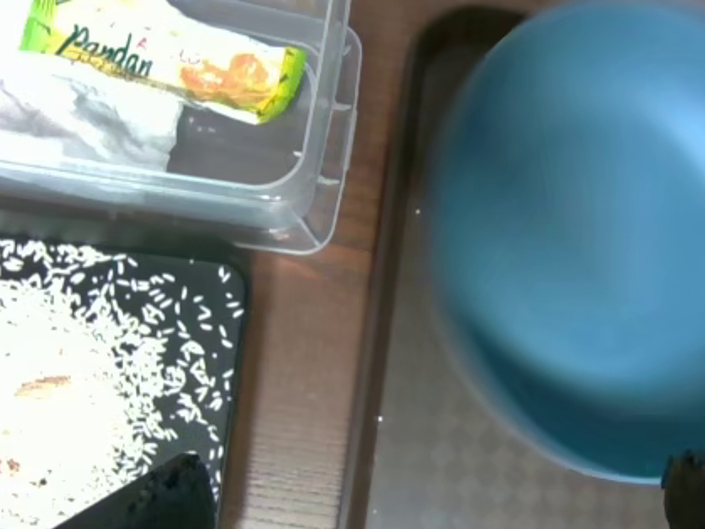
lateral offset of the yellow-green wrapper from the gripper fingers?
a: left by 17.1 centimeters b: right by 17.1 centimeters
a
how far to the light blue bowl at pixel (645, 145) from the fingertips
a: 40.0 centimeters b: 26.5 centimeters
b
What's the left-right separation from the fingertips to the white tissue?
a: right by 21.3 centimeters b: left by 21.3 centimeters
b
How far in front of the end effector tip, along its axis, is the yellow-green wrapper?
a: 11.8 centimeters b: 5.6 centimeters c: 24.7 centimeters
c
